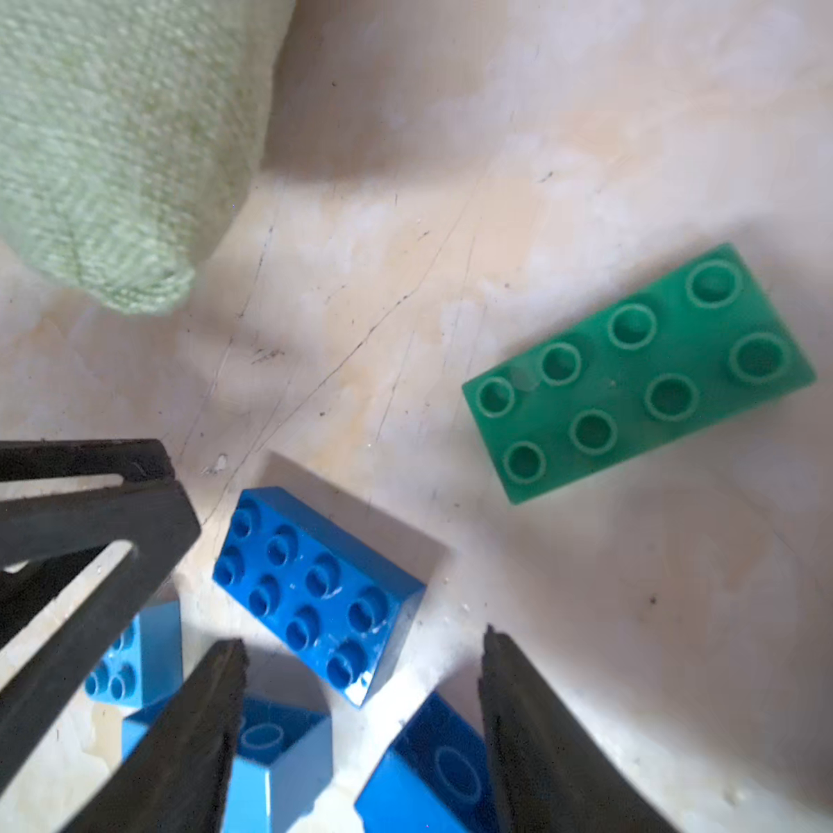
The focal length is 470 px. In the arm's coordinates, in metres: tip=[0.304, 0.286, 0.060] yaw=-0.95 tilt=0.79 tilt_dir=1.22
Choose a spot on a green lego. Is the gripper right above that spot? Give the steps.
Green lego: at (686, 354)
Spot straight below the gripper: (441, 620)
Gap right in the image ≈ 0.064 m
Gap up in the image ≈ 0.064 m
Image right, in the arm's axes = (cos(yaw), sin(yaw)) = (cos(-0.95), sin(-0.95)) = (0.582, -0.813)
Image up, in the arm's axes = (-sin(yaw), cos(yaw)) = (0.813, 0.582)
Move = gap right · image right + gap up · image up = 0.064 · (0.582, -0.813) + 0.064 · (0.813, 0.582) = (0.089, -0.015) m
Target = tip + move = (0.304, 0.286) + (0.089, -0.015) = (0.393, 0.271) m
Distance to move = √(0.089² + (-0.015)²) = 0.090 m
Lined up (within 0.02 m)? 0.090 ≥ 0.02, so no
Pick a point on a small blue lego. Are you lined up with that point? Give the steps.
Small blue lego: at (321, 588)
Spot straight below the gripper: (441, 620)
Gap right in the image ≈ -0.029 m
Gap up in the image ≈ 0.009 m
Image right, in the arm's axes = (cos(yaw), sin(yaw)) = (cos(-0.95), sin(-0.95)) = (0.582, -0.813)
Image up, in the arm's axes = (-sin(yaw), cos(yaw)) = (0.813, 0.582)
Move = gap right · image right + gap up · image up = -0.029 · (0.582, -0.813) + 0.009 · (0.813, 0.582) = (-0.010, 0.029) m
Target = tip + move = (0.304, 0.286) + (-0.010, 0.029) = (0.294, 0.315) m
Distance to move = √((-0.010)² + 0.029²) = 0.031 m
Lined up (within 0.02 m)? 0.031 ≥ 0.02, so no
